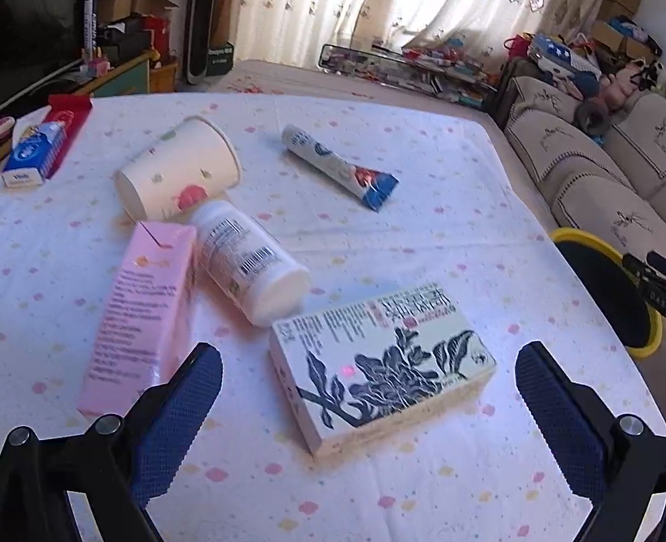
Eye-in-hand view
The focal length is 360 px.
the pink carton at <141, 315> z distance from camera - 163 millimeters.
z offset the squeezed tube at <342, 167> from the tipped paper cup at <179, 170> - 80 millimeters.
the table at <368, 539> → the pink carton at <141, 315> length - 162 millimeters.
